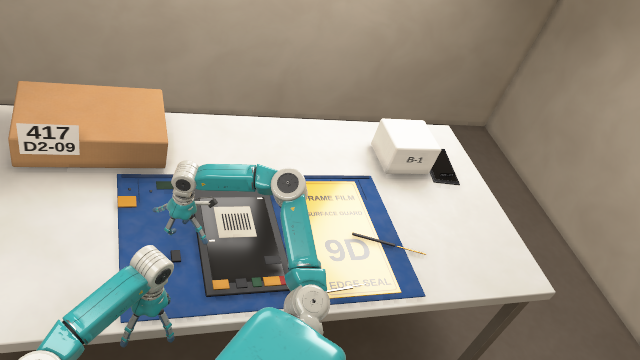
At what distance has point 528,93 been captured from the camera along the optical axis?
3872mm

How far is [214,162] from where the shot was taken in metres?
2.139

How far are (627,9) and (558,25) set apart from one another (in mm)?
511

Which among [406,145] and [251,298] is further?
[406,145]

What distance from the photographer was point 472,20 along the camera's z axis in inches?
139.92

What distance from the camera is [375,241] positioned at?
2042 millimetres

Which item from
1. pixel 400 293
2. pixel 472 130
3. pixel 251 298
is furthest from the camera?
pixel 472 130

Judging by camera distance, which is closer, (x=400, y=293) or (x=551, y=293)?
(x=400, y=293)

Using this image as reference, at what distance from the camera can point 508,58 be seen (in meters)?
3.872

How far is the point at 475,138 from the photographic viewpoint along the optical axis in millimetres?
4156

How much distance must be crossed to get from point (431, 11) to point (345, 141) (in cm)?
142.0

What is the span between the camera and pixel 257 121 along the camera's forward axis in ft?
7.851

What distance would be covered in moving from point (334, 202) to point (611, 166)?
1986 mm

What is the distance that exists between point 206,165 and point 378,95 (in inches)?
96.53

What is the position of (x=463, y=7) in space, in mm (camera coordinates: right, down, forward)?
(895, -1076, 3463)

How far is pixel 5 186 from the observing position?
1799 mm

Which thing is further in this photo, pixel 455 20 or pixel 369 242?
pixel 455 20

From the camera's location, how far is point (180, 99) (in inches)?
133.88

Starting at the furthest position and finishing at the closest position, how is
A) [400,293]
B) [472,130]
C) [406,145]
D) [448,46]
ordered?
[472,130], [448,46], [406,145], [400,293]

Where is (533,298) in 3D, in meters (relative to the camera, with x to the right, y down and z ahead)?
(0.809, 0.449, 2.105)

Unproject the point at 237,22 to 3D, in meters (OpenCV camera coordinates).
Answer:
(-0.465, -0.888, 3.131)

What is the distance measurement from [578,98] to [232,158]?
2.379m

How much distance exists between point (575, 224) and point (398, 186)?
1.739 m
